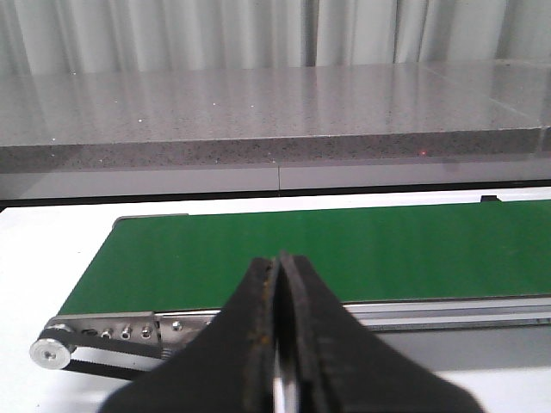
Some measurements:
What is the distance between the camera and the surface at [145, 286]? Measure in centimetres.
~34.6 cm

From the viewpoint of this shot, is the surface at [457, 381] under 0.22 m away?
No

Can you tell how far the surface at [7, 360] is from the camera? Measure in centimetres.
~37.2 cm

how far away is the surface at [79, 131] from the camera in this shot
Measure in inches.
~26.1 in

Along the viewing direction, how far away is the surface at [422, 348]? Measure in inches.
~14.3 in

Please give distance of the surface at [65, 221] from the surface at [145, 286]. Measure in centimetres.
~32.2 cm

